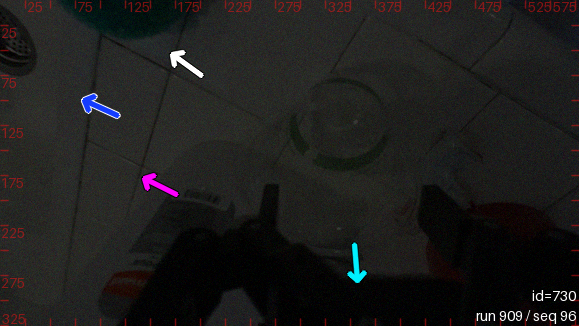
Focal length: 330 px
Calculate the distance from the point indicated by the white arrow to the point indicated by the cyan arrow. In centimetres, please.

23.3

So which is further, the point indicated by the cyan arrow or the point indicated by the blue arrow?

point indicated by the blue arrow

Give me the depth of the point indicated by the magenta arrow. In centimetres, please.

33.9

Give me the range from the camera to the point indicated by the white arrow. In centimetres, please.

26.0

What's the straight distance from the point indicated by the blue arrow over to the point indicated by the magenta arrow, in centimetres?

9.1

